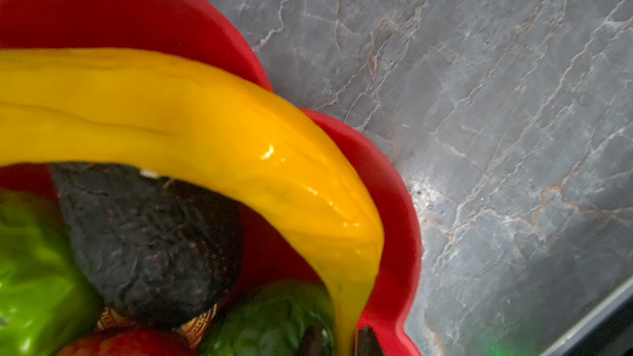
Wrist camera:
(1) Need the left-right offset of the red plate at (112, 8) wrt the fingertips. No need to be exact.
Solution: Left 0.07 m.
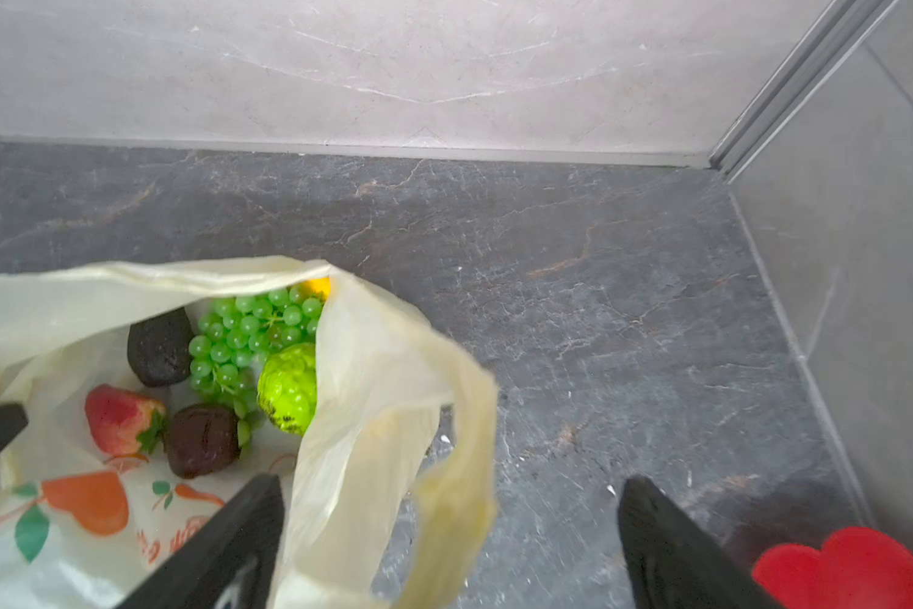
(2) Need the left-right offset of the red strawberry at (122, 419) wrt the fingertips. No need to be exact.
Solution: Left 0.29 m.
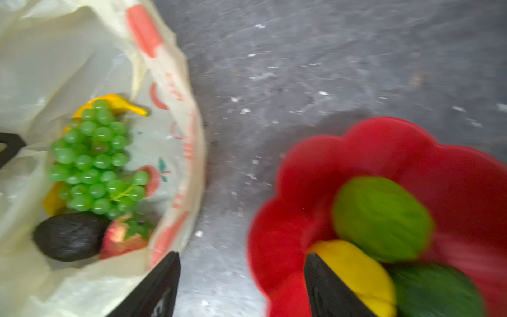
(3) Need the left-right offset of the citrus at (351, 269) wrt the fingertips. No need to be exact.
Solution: Right 0.09 m.
